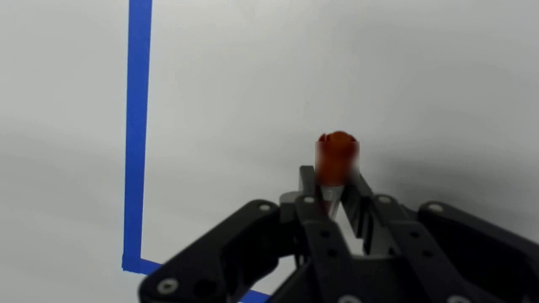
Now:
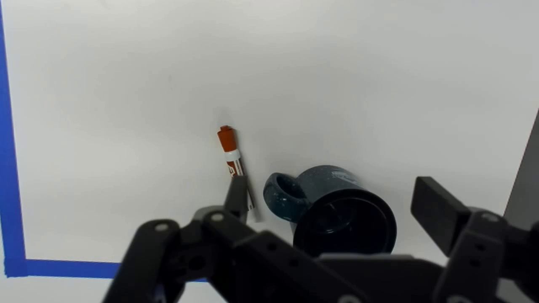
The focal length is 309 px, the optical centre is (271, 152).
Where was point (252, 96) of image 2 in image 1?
[399, 131]
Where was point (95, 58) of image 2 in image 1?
[229, 71]
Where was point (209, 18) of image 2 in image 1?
[365, 35]
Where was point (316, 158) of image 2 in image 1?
hidden
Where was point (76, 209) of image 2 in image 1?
[188, 218]
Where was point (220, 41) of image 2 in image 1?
[373, 63]
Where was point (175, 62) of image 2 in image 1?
[314, 83]
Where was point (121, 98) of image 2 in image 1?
[249, 116]
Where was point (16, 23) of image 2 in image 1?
[159, 29]
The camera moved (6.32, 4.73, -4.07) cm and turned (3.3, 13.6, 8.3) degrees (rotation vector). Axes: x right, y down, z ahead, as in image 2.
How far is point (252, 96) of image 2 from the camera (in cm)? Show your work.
In image 1: (399, 131)
Lens distortion: small
Without the rotation = (399, 131) rotated by (-3.3, -13.6, -8.3) degrees = (317, 138)
Parallax in x = 317 - 252 = 65 px
Pixels from centre = 317 - 271 = 46 px
Depth = (focal length × move right - pixels from centre × move ahead) / parallax = (309 × 6.32 - 46 × (-4.07)) / 65 = (1952.88 - (-187.22)) / 65 = 2140.1 / 65 = 32.9 cm
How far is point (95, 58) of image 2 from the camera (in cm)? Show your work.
In image 1: (229, 71)
Lens distortion: small
Without the rotation = (229, 71) rotated by (-3.3, -13.6, -8.3) degrees = (141, 98)
Parallax in x = 141 - 95 = 46 px
Pixels from centre = 141 - 271 = -130 px
Depth = (focal length × move right - pixels from centre × move ahead) / parallax = (309 × 6.32 - (-130) × (-4.07)) / 46 = (1952.88 - 529.1) / 46 = 1423.78 / 46 = 31.0 cm
